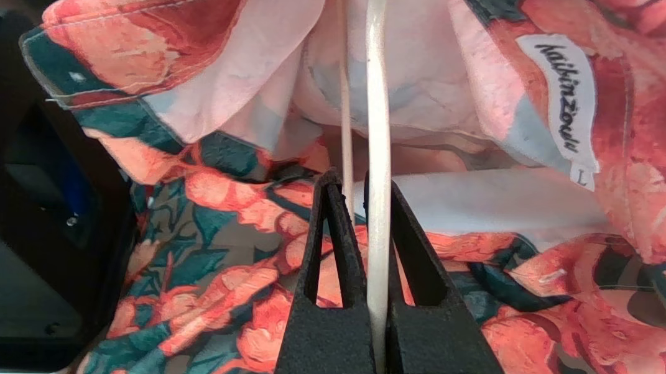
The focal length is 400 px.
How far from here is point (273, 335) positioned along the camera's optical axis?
0.947ft

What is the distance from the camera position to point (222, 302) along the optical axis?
0.292 meters

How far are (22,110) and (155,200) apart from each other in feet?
0.500

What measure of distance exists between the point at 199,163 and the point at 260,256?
0.130m

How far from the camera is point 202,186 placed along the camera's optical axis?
393mm

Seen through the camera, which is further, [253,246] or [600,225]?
[253,246]

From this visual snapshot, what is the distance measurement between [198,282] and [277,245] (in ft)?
0.239

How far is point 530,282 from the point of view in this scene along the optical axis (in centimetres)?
25.5

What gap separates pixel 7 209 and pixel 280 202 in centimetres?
19.8

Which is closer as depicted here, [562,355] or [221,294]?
[562,355]

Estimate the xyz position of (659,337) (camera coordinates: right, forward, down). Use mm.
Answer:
(180, 221, 83)

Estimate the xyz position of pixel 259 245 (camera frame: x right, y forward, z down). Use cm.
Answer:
(-6.4, 34.3, 5.0)

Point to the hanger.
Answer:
[379, 97]

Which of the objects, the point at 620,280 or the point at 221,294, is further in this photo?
the point at 221,294

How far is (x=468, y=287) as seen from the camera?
26.0 cm

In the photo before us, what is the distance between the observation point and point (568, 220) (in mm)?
270

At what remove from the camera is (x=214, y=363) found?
0.281 m

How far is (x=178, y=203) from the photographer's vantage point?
1.291 feet
